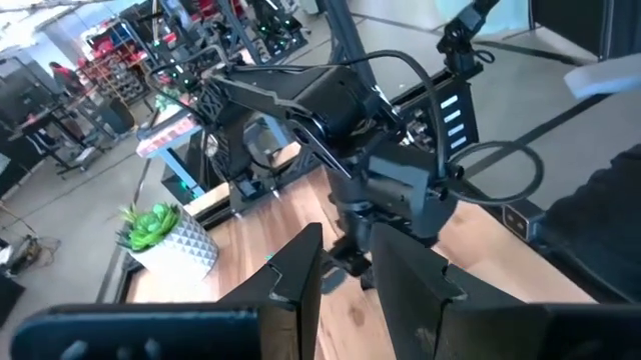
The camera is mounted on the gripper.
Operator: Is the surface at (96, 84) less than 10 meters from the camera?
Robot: yes
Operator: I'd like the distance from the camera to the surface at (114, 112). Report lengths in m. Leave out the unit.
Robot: 5.23
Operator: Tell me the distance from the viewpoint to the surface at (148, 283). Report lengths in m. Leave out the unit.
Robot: 0.75
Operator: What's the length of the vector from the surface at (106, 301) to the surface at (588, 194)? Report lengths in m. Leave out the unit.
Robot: 2.87
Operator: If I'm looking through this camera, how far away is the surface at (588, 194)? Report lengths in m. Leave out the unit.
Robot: 0.45
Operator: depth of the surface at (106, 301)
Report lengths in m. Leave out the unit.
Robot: 2.36
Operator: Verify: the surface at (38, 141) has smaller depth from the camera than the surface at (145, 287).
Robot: no
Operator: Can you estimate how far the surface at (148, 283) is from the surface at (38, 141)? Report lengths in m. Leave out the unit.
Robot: 5.85
